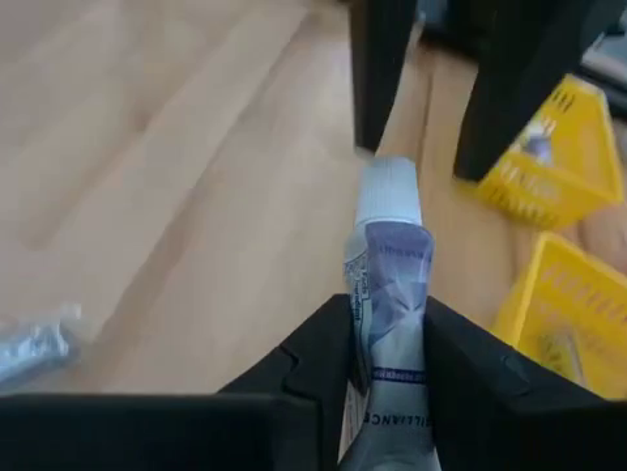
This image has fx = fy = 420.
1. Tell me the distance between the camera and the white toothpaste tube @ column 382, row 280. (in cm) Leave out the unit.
9.3
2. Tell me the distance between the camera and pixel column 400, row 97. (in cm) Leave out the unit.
37.3
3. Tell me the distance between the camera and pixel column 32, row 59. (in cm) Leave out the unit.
29.0
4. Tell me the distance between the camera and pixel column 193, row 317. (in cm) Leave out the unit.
21.1
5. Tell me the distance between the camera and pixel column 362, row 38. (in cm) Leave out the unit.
9.4
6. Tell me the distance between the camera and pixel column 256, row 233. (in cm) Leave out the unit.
24.9
